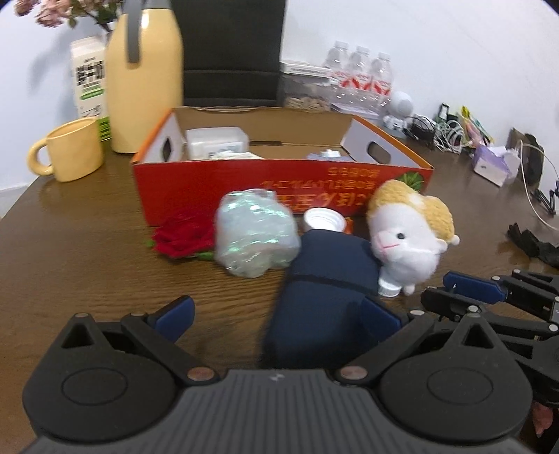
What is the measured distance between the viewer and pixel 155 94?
0.332m

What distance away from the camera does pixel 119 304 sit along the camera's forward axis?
0.168 m

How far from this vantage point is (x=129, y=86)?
0.303 metres

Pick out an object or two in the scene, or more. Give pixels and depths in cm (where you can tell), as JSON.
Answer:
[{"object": "milk carton", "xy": [89, 83], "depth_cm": 33.9}, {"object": "red cardboard box", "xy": [279, 188]}, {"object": "pouch", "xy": [324, 290], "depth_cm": 16.8}, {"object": "yellow thermos", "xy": [143, 77], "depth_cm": 30.2}, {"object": "yellow mug", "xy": [70, 153], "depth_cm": 27.8}, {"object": "white cap", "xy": [322, 219], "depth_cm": 25.2}]

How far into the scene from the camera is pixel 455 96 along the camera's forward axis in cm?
63.5

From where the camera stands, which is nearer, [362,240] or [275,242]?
[275,242]

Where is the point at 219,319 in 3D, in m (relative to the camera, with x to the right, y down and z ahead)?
(-0.042, 0.061, 0.174)

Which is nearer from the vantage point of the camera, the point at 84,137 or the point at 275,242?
the point at 275,242

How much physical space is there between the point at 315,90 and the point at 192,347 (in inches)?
20.45

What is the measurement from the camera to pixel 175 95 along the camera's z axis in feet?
1.198

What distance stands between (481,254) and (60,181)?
61.9 cm

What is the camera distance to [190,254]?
0.636 ft

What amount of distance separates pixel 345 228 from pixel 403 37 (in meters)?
0.659

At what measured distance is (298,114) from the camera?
41.3cm

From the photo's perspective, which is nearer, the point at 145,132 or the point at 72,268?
the point at 72,268

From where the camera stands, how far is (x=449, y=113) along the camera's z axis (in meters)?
0.673

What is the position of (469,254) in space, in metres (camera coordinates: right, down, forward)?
(0.239, 0.027, 0.262)

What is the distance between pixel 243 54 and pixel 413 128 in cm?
51.9
